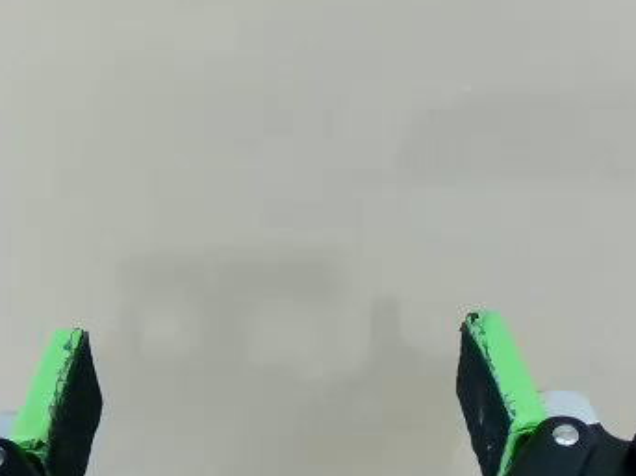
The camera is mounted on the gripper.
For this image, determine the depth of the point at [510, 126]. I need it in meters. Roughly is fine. 0.25 meters
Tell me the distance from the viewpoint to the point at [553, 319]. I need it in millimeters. 245 millimeters
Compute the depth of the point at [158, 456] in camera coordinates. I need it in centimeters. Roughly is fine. 25 centimeters
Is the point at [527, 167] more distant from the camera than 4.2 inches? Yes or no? Yes
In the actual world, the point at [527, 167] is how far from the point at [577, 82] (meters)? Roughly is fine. 0.04 meters
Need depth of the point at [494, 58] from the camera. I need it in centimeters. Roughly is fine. 25 centimeters
